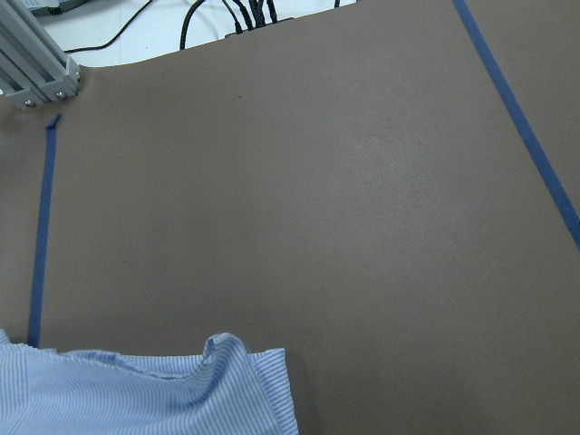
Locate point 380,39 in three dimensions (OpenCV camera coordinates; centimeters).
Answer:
(8.1, -16.0, 38.0)

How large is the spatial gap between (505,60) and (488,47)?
0.062ft

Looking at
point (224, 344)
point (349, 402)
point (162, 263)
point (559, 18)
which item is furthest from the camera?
point (559, 18)

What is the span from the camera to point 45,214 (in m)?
0.363

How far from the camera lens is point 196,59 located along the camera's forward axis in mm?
411

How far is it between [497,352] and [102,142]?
0.361m

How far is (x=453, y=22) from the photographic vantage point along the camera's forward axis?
0.373 metres

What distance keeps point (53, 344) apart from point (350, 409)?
0.723 feet

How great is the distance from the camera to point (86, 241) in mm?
344

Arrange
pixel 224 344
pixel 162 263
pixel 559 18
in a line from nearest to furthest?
pixel 224 344
pixel 162 263
pixel 559 18

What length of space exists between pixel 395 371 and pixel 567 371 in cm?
9.9

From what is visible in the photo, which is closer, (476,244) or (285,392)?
(285,392)

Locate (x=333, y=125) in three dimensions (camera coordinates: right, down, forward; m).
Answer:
(0.036, -0.076, 0.350)

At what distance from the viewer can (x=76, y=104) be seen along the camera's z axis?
41.0cm

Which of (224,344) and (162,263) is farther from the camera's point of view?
(162,263)

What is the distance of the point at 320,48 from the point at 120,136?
202mm

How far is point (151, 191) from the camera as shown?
354 millimetres

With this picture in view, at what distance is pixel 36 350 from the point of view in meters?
0.309

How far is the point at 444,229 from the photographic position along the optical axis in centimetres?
29.5

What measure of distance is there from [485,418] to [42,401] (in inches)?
11.44

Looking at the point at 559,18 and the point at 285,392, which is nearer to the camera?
the point at 285,392

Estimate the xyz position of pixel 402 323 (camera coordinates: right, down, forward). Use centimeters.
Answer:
(7.3, 7.0, 27.4)

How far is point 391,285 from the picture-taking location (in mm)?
285
